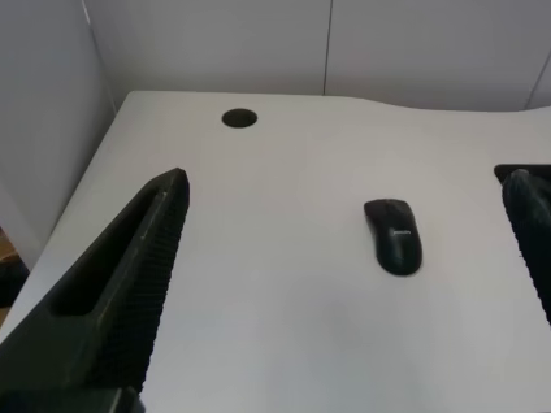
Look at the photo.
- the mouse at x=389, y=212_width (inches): 2
